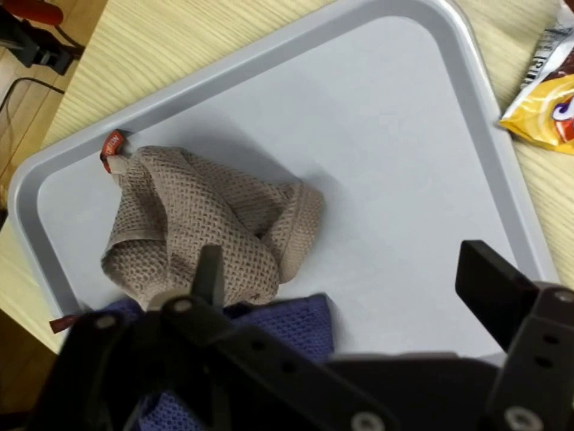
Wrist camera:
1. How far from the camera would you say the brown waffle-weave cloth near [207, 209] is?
About 28.8 cm
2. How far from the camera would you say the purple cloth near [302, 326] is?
About 35.6 cm
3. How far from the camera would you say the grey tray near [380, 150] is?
About 33.1 cm
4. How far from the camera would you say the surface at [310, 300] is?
About 36.3 cm
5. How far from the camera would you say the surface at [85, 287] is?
About 40.9 cm
